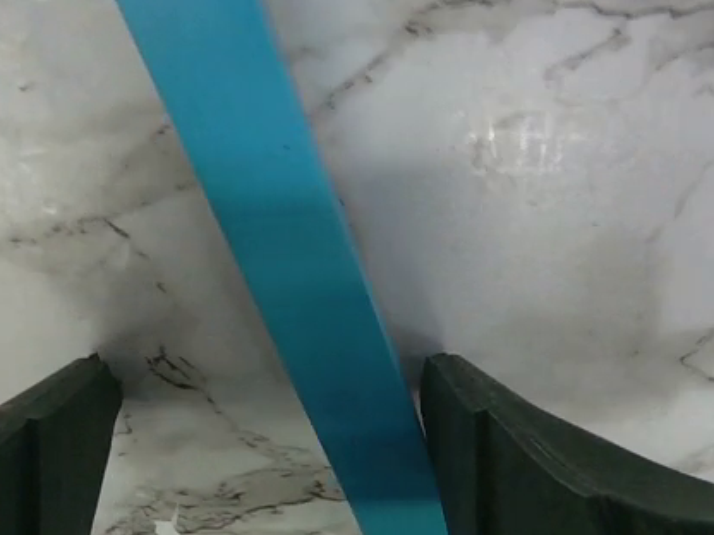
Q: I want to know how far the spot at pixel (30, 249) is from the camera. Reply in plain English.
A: Depth: 133 millimetres.
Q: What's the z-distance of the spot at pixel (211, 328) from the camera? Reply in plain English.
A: Looks like 145 millimetres.
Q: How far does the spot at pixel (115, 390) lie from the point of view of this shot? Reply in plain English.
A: Approximately 148 millimetres.
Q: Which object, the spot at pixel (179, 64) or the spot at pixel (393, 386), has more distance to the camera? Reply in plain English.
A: I think the spot at pixel (393, 386).
